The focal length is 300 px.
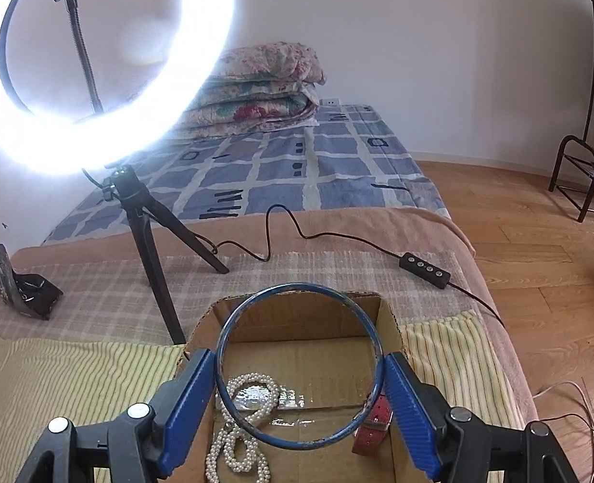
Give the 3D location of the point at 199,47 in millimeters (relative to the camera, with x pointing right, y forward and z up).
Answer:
(-69, 173, 143)

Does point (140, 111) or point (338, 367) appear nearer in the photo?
point (140, 111)

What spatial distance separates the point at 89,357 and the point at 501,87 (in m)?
1.900

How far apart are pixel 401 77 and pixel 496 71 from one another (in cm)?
55.7

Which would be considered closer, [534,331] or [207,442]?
[207,442]

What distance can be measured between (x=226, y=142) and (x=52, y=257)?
0.655 metres

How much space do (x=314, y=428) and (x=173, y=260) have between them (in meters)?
0.324

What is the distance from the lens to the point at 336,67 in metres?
1.261

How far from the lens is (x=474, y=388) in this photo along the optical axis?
0.216 meters

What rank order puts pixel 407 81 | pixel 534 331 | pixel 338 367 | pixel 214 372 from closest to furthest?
pixel 214 372
pixel 338 367
pixel 534 331
pixel 407 81

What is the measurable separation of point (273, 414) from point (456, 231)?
0.395 meters

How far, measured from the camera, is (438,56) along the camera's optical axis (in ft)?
3.750

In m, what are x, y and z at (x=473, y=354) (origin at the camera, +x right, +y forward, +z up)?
(0.180, 0.245, -0.109)

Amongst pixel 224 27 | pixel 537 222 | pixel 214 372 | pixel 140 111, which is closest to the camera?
pixel 214 372

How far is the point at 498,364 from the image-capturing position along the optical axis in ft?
0.754

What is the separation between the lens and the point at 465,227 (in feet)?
3.229

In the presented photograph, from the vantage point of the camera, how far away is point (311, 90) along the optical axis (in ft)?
3.031

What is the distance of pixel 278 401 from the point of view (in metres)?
0.231

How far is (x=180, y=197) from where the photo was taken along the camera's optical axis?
2.096ft

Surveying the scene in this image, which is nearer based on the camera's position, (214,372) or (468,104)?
(214,372)

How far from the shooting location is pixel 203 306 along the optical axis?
1.144ft

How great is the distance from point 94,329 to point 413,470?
1.333 feet

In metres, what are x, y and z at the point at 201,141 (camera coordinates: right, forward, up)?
(-0.346, 1.002, 0.373)
